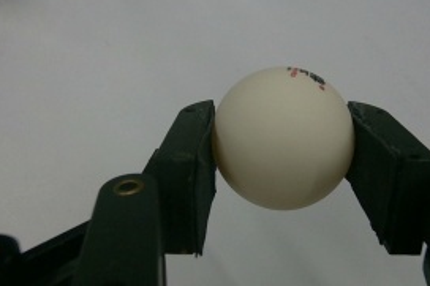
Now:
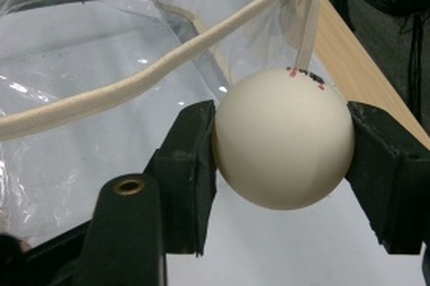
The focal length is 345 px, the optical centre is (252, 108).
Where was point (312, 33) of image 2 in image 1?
out of view
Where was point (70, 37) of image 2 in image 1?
out of view
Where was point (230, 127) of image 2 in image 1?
moved
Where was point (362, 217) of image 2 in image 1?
out of view
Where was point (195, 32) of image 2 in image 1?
out of view
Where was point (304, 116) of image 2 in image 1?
moved
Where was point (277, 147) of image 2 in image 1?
moved
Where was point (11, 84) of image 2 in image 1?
out of view
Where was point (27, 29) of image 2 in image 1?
out of view
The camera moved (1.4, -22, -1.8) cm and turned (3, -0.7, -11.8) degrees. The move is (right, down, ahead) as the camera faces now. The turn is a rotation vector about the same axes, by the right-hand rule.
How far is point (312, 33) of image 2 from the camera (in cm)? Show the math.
Same point in image 1: out of view, so can't triangulate
Depth ≈ 22.9 cm
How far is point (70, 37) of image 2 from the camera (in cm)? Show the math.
Same point in image 1: out of view, so can't triangulate
Depth ≈ 37.5 cm
